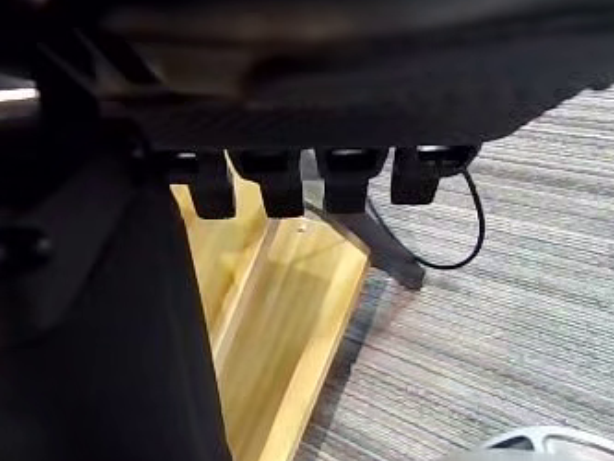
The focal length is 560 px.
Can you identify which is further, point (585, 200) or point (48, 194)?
point (585, 200)

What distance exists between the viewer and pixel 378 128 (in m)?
0.068

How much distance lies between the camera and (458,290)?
1.962 feet

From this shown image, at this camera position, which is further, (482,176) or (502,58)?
(482,176)

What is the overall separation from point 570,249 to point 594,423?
0.552ft

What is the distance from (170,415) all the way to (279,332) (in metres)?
0.488

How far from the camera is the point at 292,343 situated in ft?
1.786

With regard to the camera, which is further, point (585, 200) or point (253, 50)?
point (585, 200)

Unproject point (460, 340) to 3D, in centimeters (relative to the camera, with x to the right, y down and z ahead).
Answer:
(16.1, 11.7, 57.7)

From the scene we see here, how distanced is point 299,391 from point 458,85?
0.519 meters

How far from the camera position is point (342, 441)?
1.955 feet

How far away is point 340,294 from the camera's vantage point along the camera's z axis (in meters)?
0.557

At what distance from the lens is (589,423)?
0.497 m

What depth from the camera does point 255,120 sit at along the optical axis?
6.2cm

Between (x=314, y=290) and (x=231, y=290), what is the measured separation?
0.156 metres

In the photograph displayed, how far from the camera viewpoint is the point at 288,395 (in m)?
0.546

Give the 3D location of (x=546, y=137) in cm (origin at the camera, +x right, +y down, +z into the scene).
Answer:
(25.8, -9.8, 61.6)

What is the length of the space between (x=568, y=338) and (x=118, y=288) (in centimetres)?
56.2

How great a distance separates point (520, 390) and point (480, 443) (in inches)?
2.59

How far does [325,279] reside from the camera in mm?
554

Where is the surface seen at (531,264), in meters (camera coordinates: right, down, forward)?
(0.230, 0.037, 0.573)
